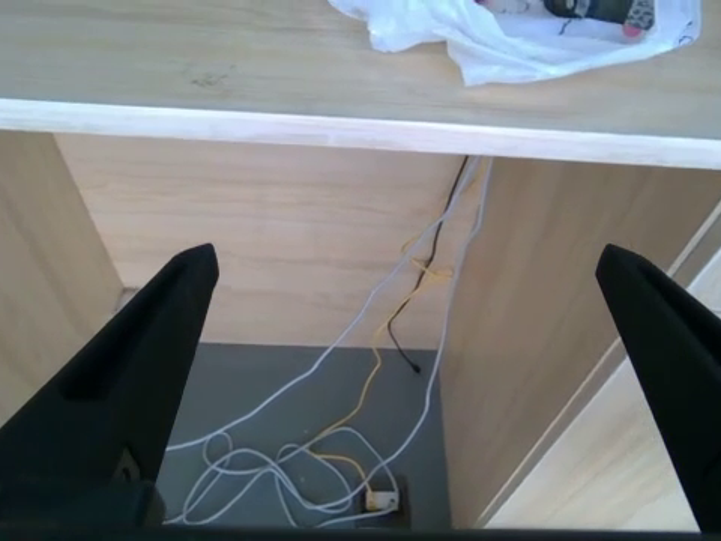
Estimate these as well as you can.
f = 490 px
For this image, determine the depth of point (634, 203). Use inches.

17.4 inches

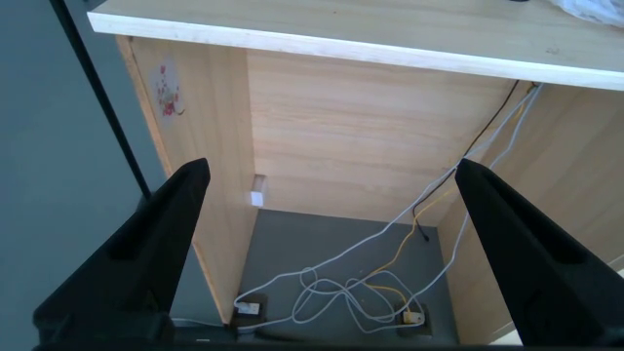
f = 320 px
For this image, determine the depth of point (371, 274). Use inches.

48.3 inches

